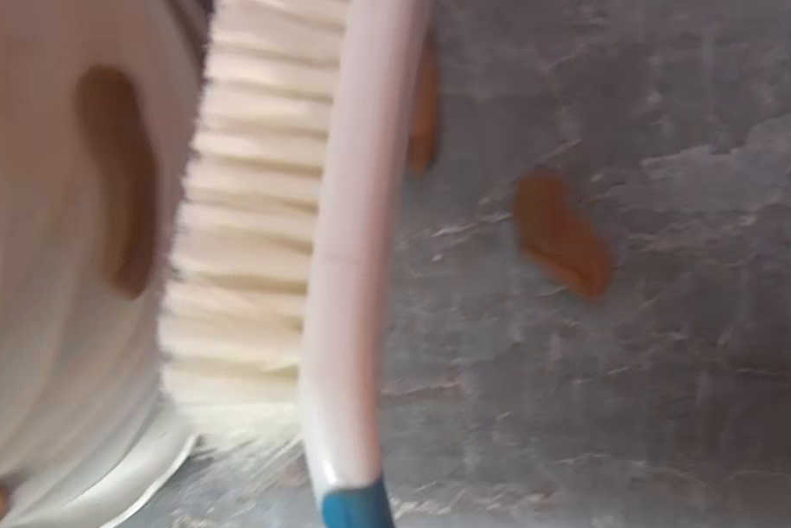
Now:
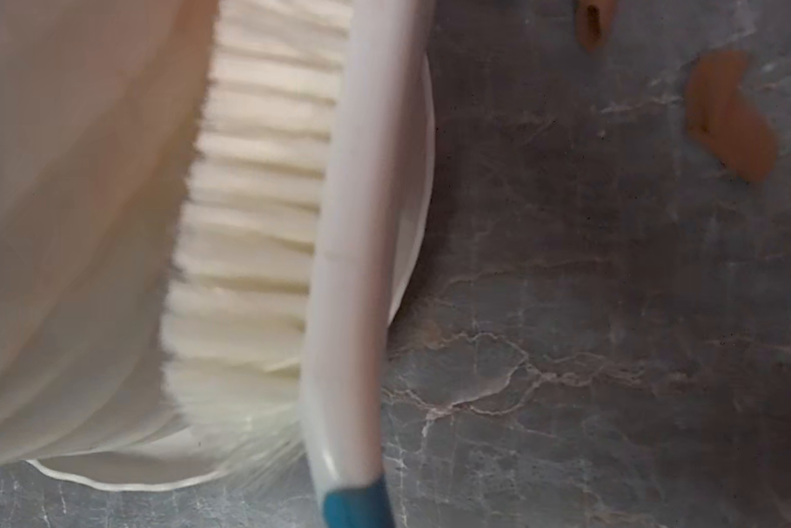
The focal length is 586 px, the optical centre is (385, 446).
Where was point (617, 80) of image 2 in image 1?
[448, 201]
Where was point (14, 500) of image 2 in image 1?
out of view
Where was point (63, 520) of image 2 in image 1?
out of view
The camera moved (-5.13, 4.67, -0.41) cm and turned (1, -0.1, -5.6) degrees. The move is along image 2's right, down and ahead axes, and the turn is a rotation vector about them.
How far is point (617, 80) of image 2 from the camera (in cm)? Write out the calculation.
Same point in image 1: (448, 201)
Lens distortion: small, but non-square pixels can throw off triangulation
Depth ~ 20.1 cm
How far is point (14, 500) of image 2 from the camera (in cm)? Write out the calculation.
Same point in image 1: out of view, so can't triangulate
Depth ~ 24.6 cm
